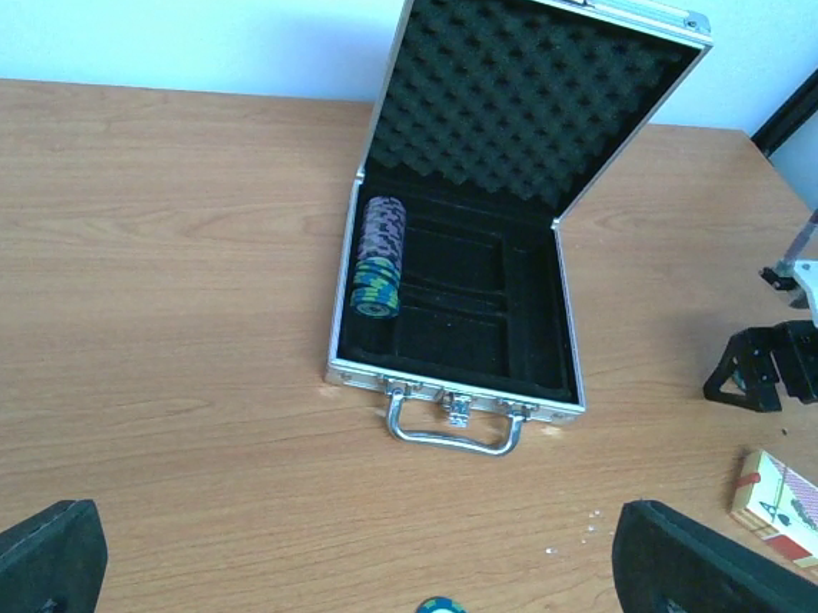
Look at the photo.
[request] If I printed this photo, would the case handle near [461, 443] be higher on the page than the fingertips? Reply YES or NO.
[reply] YES
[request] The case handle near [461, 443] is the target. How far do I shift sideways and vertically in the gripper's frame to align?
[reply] right 7.7 centimeters, down 18.1 centimeters
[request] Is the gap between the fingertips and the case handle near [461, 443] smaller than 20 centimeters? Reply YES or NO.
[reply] NO
